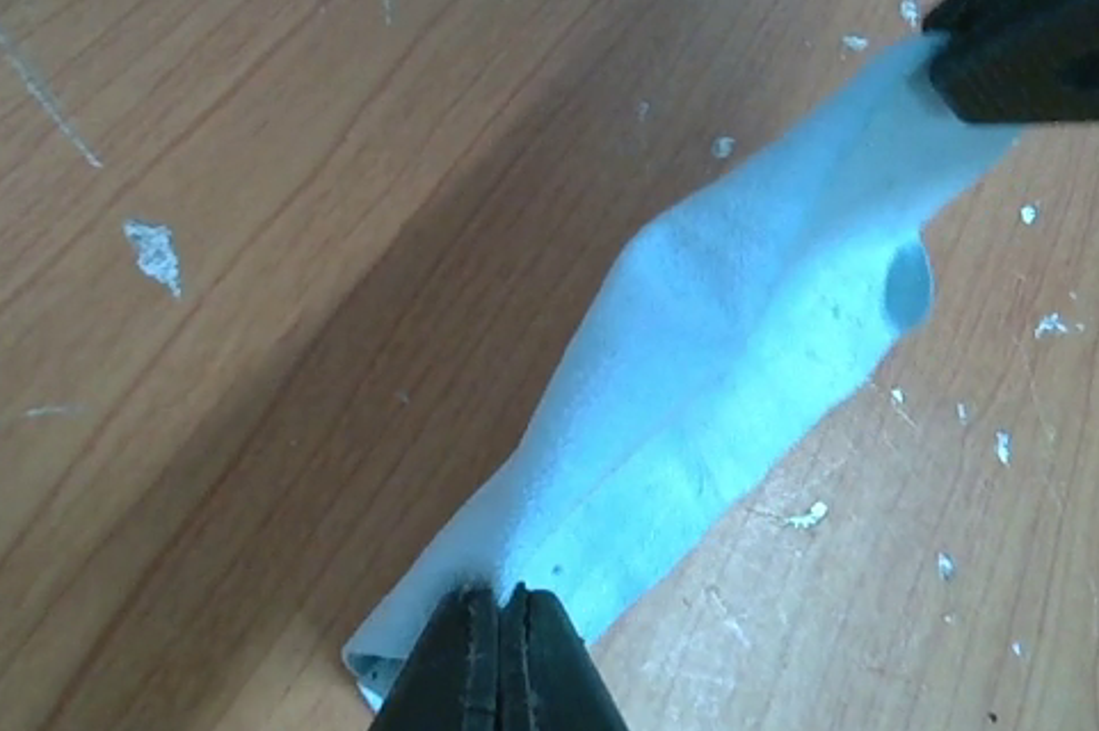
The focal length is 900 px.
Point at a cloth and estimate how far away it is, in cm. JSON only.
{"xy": [752, 307], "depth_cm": 14.1}
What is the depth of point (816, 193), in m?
0.143
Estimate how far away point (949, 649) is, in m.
0.164
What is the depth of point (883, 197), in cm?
14.6
